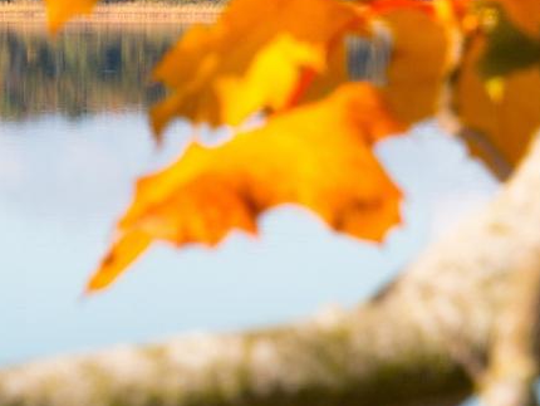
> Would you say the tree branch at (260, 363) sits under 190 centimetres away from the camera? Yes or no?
Yes.
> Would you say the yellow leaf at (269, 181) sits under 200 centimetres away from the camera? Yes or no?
Yes.
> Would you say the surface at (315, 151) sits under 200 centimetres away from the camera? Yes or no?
Yes.
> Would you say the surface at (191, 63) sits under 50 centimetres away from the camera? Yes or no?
No.
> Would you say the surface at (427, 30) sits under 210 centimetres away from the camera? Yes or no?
Yes.
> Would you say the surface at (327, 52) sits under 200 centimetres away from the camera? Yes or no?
Yes.
